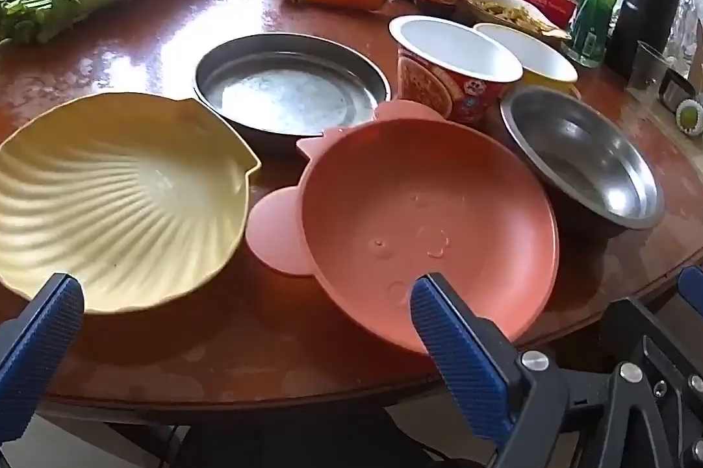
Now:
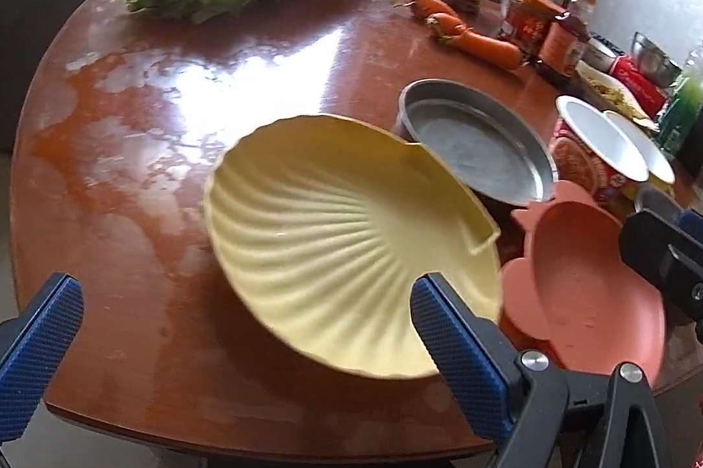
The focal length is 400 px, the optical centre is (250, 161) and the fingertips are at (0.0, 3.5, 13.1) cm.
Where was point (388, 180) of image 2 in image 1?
[165, 138]
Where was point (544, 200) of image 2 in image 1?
[359, 124]
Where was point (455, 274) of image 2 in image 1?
[218, 215]
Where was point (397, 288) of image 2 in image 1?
[151, 235]
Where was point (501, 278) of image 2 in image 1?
[252, 211]
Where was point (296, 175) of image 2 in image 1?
[76, 151]
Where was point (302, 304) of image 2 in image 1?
[53, 258]
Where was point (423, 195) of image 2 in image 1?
[199, 145]
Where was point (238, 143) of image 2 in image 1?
[18, 133]
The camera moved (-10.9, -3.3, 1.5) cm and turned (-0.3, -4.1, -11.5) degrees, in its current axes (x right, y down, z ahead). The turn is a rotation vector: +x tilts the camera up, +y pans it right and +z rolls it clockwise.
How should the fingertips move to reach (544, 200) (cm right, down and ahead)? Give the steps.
In image 1: (359, 124)
Lens distortion: too large to triangulate
Depth ~ 22.9 cm
Right of the camera ~ 21.1 cm
Down from the camera ~ 2.8 cm
Offset = (right, down, depth) - fingertips = (21.1, 2.8, 22.9) - (0.0, 3.5, 13.1) = (21.1, -0.7, 9.8) cm
Between the fingers? no
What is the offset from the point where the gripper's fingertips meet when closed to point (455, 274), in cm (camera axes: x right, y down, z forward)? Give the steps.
In image 1: (218, 215)
Lens distortion: too large to triangulate
Depth ~ 17.6 cm
Right of the camera ~ 10.3 cm
Down from the camera ~ 5.6 cm
Offset = (right, down, depth) - fingertips = (10.3, 5.6, 17.6) - (0.0, 3.5, 13.1) = (10.3, 2.1, 4.5) cm
Between the fingers? no
